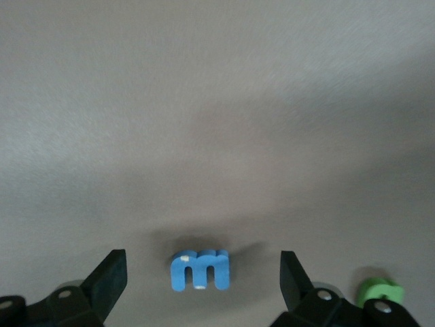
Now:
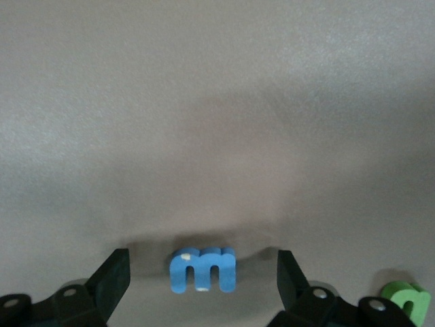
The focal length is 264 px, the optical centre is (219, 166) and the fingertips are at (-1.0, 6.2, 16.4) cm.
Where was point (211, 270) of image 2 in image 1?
[207, 270]
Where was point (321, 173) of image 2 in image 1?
[312, 175]
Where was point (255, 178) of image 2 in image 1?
[250, 181]
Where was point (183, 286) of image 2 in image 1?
[182, 285]
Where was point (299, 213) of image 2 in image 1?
[289, 212]
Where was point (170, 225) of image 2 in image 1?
[170, 225]
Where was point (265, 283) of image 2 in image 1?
[256, 280]
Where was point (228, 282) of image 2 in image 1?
[223, 280]
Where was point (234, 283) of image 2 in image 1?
[228, 281]
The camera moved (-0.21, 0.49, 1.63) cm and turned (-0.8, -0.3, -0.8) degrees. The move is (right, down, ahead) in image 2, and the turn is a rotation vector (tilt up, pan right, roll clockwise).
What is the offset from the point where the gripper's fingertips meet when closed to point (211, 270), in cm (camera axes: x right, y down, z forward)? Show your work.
Same point in image 1: (207, 270)
Lens distortion: small
Without the rotation = (207, 270) rotated by (0.8, 0.3, 0.8) degrees = (207, 266)
Disparity in x = 207 - 211 = -4 px, too small to triangulate
Estimated depth ≈ 15.5 cm
Right of the camera = (x - centre x) × depth / focal length = (211 - 219) × 15.5 / 264 = -0.5 cm
Down from the camera = (y - centre y) × depth / focal length = (270 - 166) × 15.5 / 264 = 6.1 cm
Offset = (right, down, depth) - fingertips = (-0.5, 6.1, 15.5) - (-1.0, 6.2, 16.4) = (0.5, -0.1, -0.9) cm
Between the fingers? yes
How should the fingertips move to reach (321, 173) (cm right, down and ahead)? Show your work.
Same point in image 1: (312, 175)
Lens distortion: small
Without the rotation = (312, 175) rotated by (0.8, 0.3, 0.8) degrees = (313, 173)
Disparity in x = 313 - 321 = -8 px, too small to triangulate
Estimated depth ≈ 14.5 cm
Right of the camera = (x - centre x) × depth / focal length = (321 - 219) × 14.5 / 264 = 5.6 cm
Down from the camera = (y - centre y) × depth / focal length = (173 - 166) × 14.5 / 264 = 0.4 cm
Offset = (right, down, depth) - fingertips = (5.6, 0.4, 14.5) - (-1.0, 6.2, 16.4) = (6.6, -5.8, -1.9) cm
Between the fingers? no
